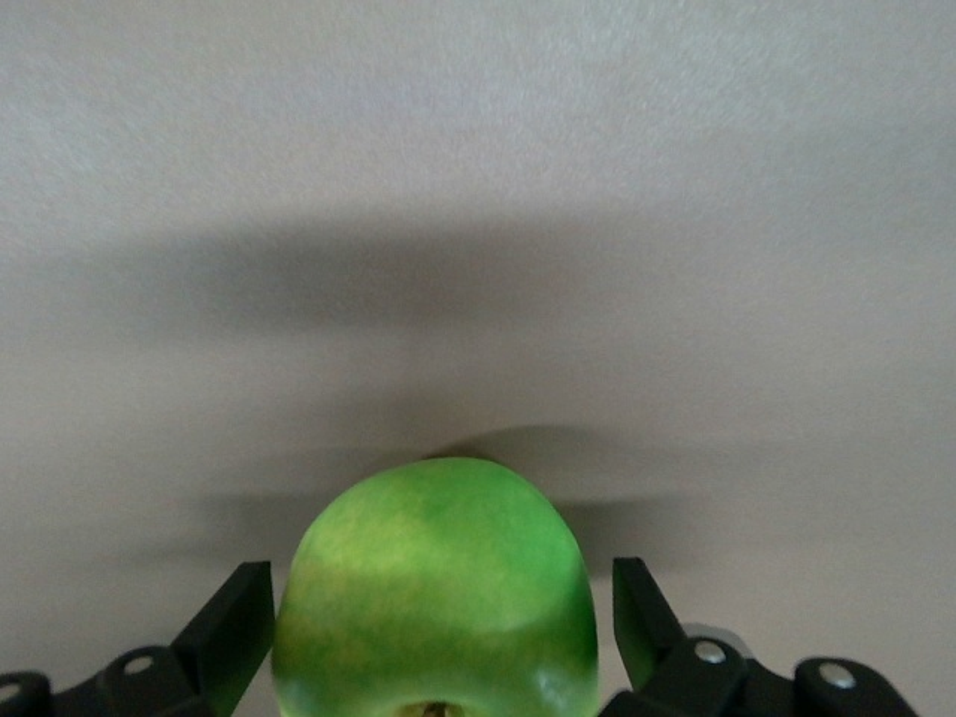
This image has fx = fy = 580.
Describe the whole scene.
A shiny green apple sits at the bottom centre of the view, between two black gripper fingers with metal fasteners. Behind it is a plain greyish surface with several soft, blurry shadows across it. Nothing else is in view.
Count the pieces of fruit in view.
One
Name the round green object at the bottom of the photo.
A green apple
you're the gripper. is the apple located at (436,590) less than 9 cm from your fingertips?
yes
